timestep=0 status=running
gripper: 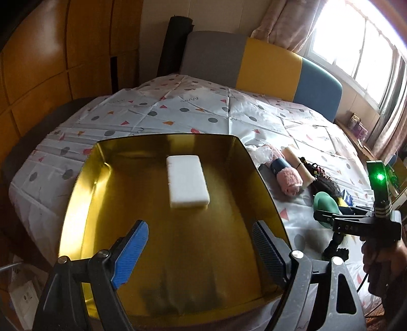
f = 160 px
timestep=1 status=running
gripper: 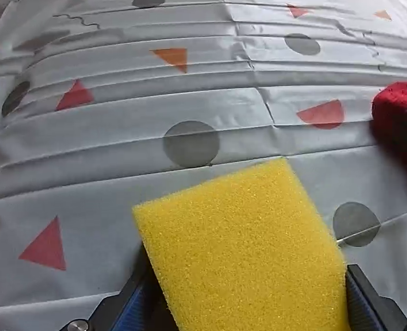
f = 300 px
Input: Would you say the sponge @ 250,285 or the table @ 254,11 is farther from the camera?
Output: The table is deeper.
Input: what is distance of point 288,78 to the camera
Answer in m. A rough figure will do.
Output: Its depth is about 0.19 metres.
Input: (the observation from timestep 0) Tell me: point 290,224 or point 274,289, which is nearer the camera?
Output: Should be point 274,289.
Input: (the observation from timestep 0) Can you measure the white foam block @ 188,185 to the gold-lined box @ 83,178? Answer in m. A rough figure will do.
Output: It's about 0.17 metres.
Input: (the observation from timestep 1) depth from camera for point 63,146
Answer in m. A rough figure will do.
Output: 0.15 metres.
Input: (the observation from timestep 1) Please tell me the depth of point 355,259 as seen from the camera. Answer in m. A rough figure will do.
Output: Approximately 0.13 metres.
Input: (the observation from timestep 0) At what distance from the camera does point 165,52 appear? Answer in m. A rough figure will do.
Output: Roughly 0.88 metres.
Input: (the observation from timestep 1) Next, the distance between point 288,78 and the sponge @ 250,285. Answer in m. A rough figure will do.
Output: 0.15 metres
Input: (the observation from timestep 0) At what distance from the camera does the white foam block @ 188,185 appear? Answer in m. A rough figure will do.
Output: It's about 0.23 metres away.
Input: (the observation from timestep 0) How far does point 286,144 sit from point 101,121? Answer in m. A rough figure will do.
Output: My estimate is 0.56 metres.
